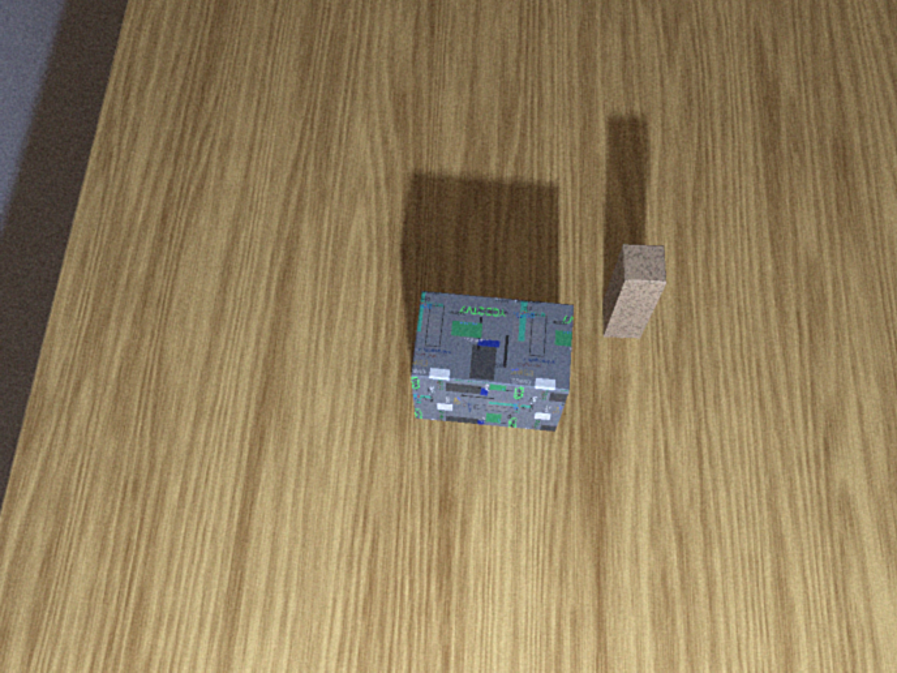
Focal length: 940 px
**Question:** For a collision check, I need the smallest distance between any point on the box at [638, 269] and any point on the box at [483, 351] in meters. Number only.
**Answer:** 0.028

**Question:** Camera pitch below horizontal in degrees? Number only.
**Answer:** 67

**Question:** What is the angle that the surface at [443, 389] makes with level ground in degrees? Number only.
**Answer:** 90

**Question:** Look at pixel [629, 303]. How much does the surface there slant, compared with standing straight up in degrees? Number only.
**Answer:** 0

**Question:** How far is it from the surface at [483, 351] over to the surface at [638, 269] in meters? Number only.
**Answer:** 0.092

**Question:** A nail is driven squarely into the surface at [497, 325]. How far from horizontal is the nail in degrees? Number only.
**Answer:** 90

